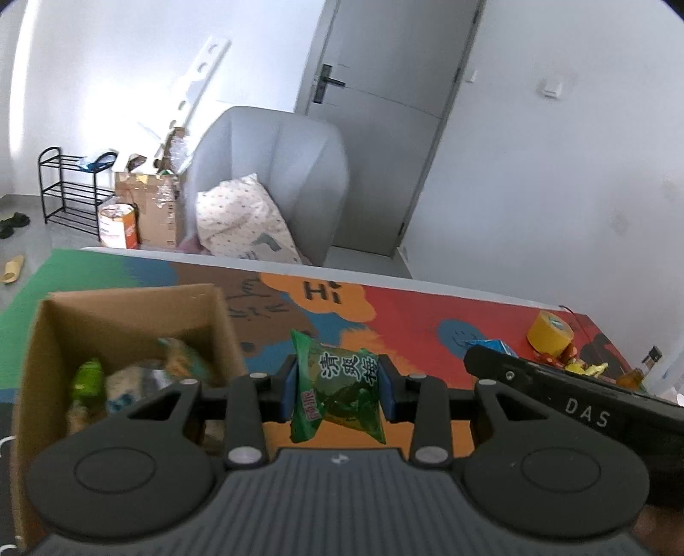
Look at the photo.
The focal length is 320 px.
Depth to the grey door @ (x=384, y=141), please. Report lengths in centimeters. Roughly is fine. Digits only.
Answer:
172
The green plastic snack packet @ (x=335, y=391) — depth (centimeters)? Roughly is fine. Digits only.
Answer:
13
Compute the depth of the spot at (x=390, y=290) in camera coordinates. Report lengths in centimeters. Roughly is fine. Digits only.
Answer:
50
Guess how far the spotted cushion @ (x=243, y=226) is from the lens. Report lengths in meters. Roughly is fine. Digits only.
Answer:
0.86
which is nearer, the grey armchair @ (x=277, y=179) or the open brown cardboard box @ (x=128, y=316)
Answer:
open brown cardboard box
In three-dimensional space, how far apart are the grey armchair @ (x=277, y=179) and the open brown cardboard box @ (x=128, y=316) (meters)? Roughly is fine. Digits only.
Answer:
0.79
